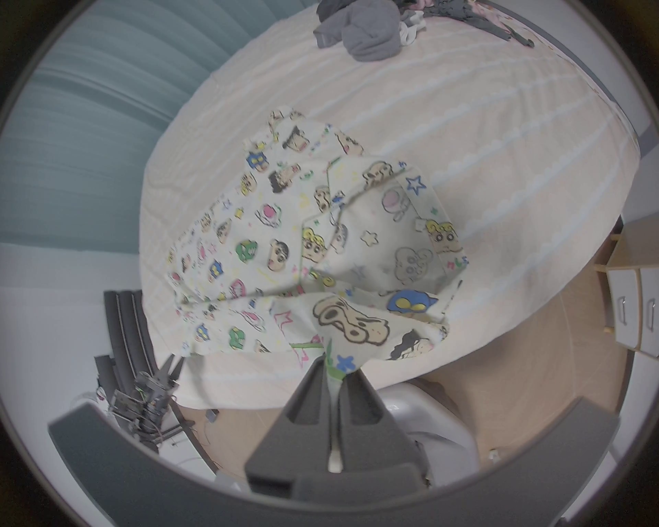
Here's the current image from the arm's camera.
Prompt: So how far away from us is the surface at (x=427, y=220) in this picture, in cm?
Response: 19.2 centimeters

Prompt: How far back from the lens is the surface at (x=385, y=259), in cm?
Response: 20.7 centimeters

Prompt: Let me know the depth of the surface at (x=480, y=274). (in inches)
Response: 6.7 inches

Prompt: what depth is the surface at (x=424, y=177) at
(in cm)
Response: 19.6 centimeters

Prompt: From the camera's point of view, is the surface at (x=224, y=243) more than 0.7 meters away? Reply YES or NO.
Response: NO

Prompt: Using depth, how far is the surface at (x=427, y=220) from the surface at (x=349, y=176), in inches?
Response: 4.5 inches

